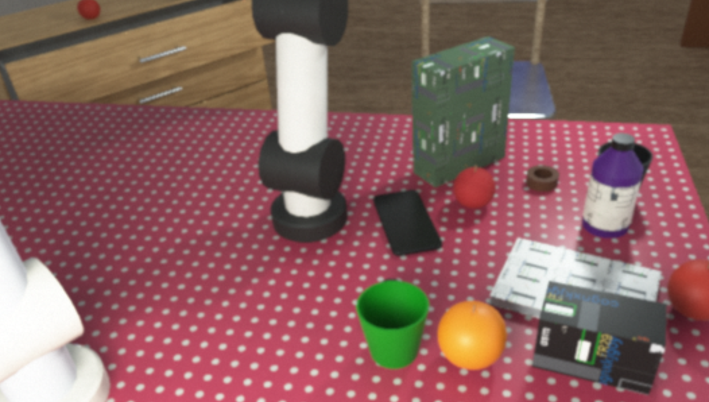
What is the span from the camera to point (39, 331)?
2.148 feet

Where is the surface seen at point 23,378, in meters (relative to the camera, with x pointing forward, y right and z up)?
(0.675, -0.351, -0.188)

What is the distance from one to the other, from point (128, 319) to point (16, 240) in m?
0.306

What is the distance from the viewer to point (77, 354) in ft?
2.527

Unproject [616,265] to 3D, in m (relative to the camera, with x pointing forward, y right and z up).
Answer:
(0.864, 0.363, -0.088)

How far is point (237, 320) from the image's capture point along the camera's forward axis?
0.849 meters

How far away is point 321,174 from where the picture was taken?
916 mm

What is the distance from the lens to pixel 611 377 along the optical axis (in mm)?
706

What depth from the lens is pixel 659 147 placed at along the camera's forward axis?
1142 millimetres

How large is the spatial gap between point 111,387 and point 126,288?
0.186m

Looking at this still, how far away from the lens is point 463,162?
3.577 ft

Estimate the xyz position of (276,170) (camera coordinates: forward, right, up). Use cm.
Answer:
(93.5, -11.3, 4.4)

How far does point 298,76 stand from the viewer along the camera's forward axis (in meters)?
0.882

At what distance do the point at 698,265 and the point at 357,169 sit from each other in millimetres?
582

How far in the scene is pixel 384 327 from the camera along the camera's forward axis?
31.45 inches

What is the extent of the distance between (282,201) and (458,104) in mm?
322
